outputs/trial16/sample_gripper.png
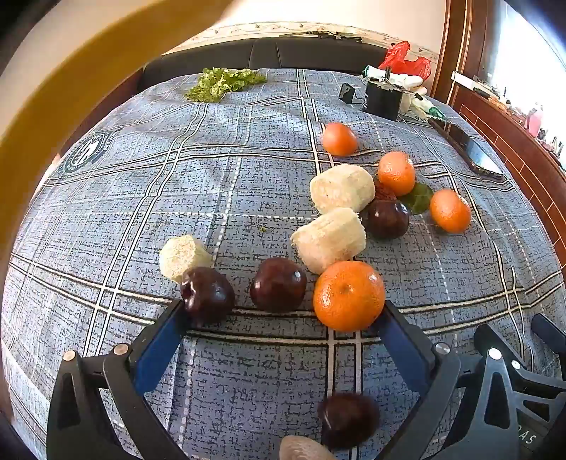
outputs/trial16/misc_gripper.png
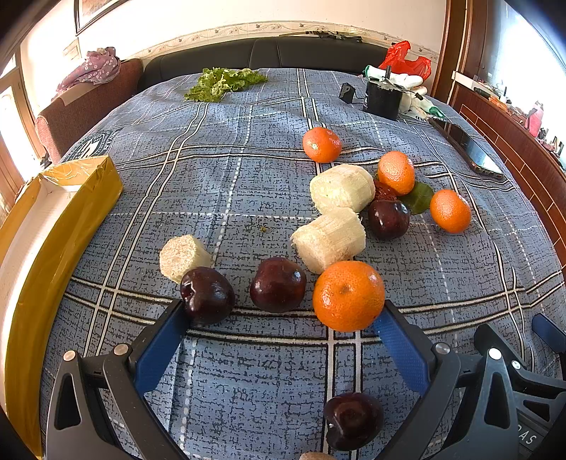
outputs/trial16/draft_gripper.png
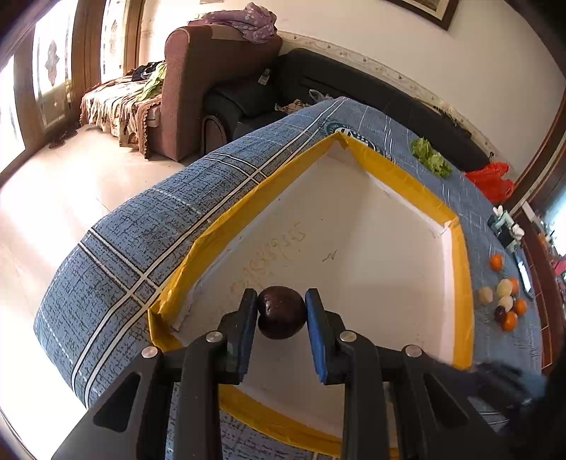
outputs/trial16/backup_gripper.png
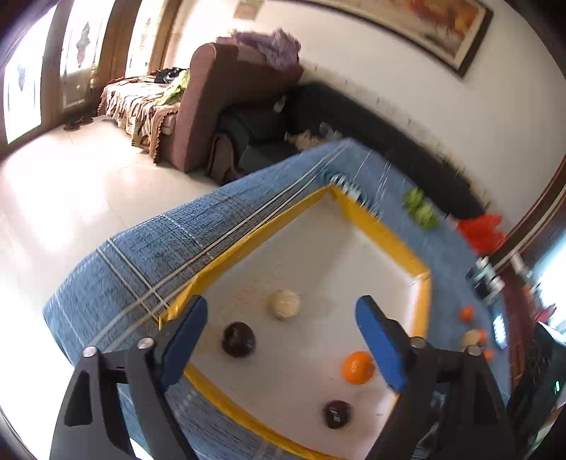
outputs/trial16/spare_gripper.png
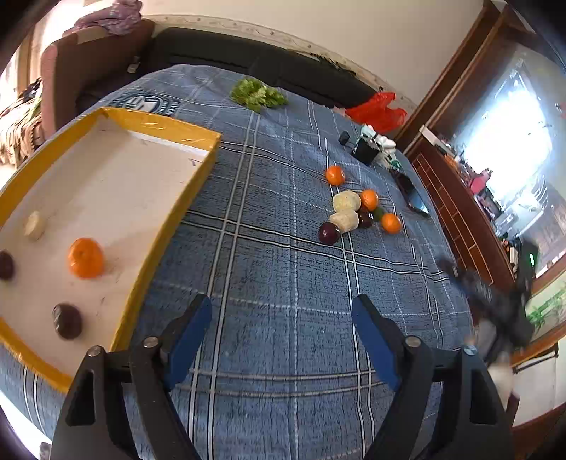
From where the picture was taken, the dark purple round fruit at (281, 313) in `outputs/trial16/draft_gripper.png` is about 105 mm away.
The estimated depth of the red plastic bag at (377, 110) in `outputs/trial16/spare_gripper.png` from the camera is 1010 mm.
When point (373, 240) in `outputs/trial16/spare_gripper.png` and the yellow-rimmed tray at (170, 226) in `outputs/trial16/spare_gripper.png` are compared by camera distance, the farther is point (373, 240) in `outputs/trial16/spare_gripper.png`.
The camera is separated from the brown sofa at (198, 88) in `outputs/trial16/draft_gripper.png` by 961 mm.
